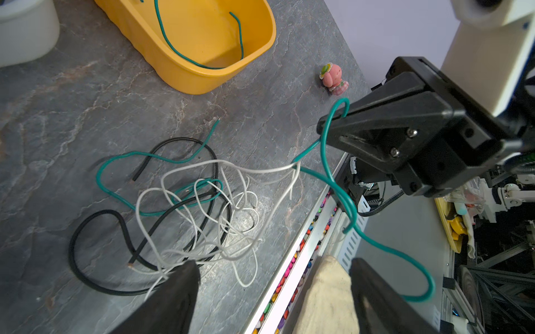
Question: How far must the end effector travel sideways and vertically to aim directly at the yellow bin @ x=199, y=24? No need to be exact.
Answer: 9 cm left, 13 cm up.

Question: Robot, how far forward along the approach axis is the yellow bin @ x=199, y=24 from your fingertips? No need to be exact.
Answer: About 24 cm.

